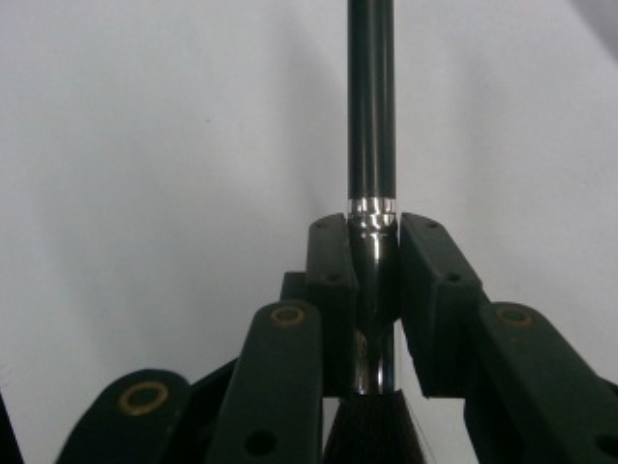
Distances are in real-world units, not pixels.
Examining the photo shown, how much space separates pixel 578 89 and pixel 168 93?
167mm

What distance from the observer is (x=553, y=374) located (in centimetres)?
5.5

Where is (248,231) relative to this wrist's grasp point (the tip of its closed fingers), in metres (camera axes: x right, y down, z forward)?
(-0.039, -0.007, 0.056)

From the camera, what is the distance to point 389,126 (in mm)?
95

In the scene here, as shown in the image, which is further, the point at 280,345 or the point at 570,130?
the point at 570,130

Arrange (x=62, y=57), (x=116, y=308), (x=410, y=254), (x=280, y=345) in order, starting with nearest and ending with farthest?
(x=280, y=345) → (x=410, y=254) → (x=116, y=308) → (x=62, y=57)

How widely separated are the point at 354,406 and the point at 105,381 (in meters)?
0.120

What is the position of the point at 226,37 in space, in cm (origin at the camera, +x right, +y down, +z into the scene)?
(-3.5, -8.3, 18.2)

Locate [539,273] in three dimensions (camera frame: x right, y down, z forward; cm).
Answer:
(8.6, 1.5, 15.0)

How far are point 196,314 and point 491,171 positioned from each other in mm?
127

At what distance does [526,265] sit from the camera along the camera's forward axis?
0.151 metres

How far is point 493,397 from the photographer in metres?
0.063

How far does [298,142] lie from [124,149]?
0.073 m

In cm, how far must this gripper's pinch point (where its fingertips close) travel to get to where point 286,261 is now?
5.7

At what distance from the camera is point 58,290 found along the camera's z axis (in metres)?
0.173

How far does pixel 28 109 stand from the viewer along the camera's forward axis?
18.8cm

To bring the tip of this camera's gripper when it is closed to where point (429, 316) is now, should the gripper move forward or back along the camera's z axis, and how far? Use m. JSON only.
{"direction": "back", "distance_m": 0.038}

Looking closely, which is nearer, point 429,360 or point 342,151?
point 429,360

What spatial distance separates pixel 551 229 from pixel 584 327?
37mm

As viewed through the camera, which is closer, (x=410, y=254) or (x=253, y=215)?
(x=410, y=254)

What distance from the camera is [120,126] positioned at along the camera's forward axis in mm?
181

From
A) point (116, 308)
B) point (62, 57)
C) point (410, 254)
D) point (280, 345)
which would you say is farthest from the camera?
point (62, 57)

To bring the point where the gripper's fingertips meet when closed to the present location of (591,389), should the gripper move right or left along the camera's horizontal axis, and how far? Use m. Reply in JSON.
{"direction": "right", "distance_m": 0.021}

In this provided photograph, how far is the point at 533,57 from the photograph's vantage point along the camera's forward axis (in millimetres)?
163

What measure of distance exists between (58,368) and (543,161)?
20.5 cm

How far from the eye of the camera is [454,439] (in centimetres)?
14.4

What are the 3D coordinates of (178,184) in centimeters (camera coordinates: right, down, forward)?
(-5.3, -1.9, 17.4)
